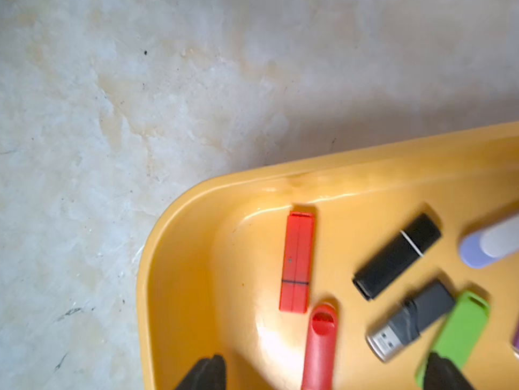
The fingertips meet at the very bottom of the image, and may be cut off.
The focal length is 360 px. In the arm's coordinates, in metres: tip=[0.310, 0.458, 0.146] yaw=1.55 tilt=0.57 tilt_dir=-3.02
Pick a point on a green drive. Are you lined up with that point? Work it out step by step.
Green drive: pixel (461, 326)
Going straight down, the gripper lands at: (335, 290)
Offset right in the image ≈ 0.069 m
Offset up in the image ≈ -0.016 m
Image right, in the arm's axes = (cos(yaw), sin(yaw)) = (cos(1.55), sin(1.55)) = (0.021, 1.000)
Image up, in the arm's axes = (-sin(yaw), cos(yaw)) = (-1.000, 0.021)
Move = offset right × image right + offset up × image up = 0.069 × (0.021, 1.000) + (-0.016) × (-1.000, 0.021) = (0.017, 0.069) m
Target = tip + move = (0.310, 0.458) + (0.017, 0.069) = (0.327, 0.527) m
Distance to move = √(0.017² + 0.069²) = 0.071 m
Lined up (within 0.02 m)? 0.071 ≥ 0.02, so no
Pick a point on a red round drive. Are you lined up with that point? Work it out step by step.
Red round drive: pixel (320, 332)
Going straight down, the gripper lands at: (335, 290)
Offset right in the image ≈ -0.010 m
Offset up in the image ≈ -0.021 m
Image right, in the arm's axes = (cos(yaw), sin(yaw)) = (cos(1.55), sin(1.55)) = (0.021, 1.000)
Image up, in the arm's axes = (-sin(yaw), cos(yaw)) = (-1.000, 0.021)
Move = offset right × image right + offset up × image up = -0.010 × (0.021, 1.000) + (-0.021) × (-1.000, 0.021) = (0.021, -0.010) m
Target = tip + move = (0.310, 0.458) + (0.021, -0.010) = (0.331, 0.448) m
Distance to move = √(0.021² + (-0.010)²) = 0.023 m
Lined up (within 0.02 m)? 0.023 ≥ 0.02, so no
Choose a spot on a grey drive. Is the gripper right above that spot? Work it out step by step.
Grey drive: pixel (412, 318)
Going straight down, the gripper lands at: (335, 290)
Offset right in the image ≈ 0.042 m
Offset up in the image ≈ -0.012 m
Image right, in the arm's axes = (cos(yaw), sin(yaw)) = (cos(1.55), sin(1.55)) = (0.021, 1.000)
Image up, in the arm's axes = (-sin(yaw), cos(yaw)) = (-1.000, 0.021)
Move = offset right × image right + offset up × image up = 0.042 × (0.021, 1.000) + (-0.012) × (-1.000, 0.021) = (0.013, 0.042) m
Target = tip + move = (0.310, 0.458) + (0.013, 0.042) = (0.323, 0.500) m
Distance to move = √(0.013² + 0.042²) = 0.044 m
Lined up (within 0.02 m)? 0.044 ≥ 0.02, so no
